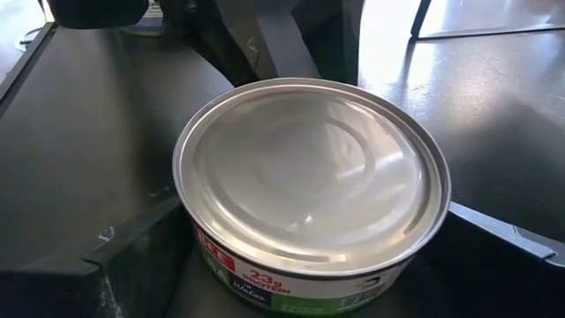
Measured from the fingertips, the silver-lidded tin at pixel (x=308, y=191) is 2.8 cm away.
